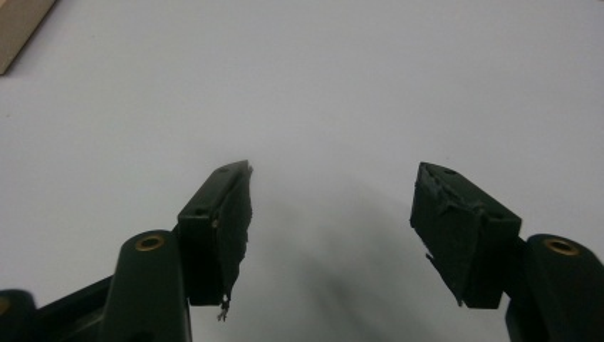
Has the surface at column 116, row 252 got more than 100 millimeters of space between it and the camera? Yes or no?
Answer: Yes
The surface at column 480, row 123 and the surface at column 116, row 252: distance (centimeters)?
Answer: 21.8 centimeters
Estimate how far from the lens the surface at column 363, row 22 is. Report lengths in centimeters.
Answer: 25.4 centimeters
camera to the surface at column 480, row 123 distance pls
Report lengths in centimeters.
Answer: 19.3 centimeters
